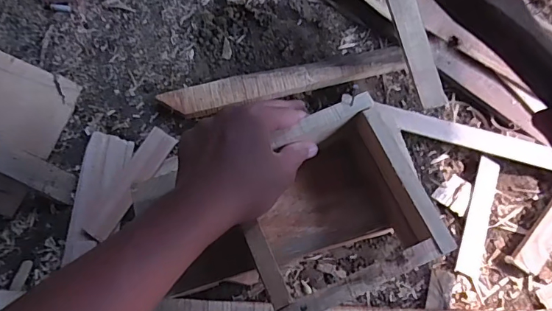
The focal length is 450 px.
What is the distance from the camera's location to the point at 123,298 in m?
0.271

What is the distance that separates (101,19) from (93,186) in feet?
0.796

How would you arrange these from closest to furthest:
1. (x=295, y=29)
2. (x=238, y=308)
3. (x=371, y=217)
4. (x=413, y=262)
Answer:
(x=413, y=262) < (x=371, y=217) < (x=238, y=308) < (x=295, y=29)

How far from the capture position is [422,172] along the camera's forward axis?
0.569 metres

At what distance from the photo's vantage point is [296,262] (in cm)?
52.4

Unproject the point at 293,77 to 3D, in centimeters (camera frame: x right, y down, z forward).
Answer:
(2.2, -9.8, 57.5)

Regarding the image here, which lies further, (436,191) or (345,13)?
(345,13)

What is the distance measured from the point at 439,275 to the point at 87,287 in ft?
1.296

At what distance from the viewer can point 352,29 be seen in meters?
0.625

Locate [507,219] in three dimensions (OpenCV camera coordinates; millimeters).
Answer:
(279, 77, 548)

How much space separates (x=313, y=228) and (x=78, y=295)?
22.6cm

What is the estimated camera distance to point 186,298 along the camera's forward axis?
0.492m

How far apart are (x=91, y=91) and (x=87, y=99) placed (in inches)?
0.48

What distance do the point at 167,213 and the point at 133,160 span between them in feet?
0.882

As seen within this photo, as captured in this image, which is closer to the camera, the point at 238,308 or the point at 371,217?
the point at 371,217

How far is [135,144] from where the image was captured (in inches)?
22.13

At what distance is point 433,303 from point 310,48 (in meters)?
0.352

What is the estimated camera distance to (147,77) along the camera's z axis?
23.50 inches

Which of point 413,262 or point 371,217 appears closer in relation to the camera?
point 413,262

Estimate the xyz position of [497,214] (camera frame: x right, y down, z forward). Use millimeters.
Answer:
(270, 71, 553)

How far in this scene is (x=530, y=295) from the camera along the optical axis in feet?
1.728

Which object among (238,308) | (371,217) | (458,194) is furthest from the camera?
(458,194)

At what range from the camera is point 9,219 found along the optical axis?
0.523 m
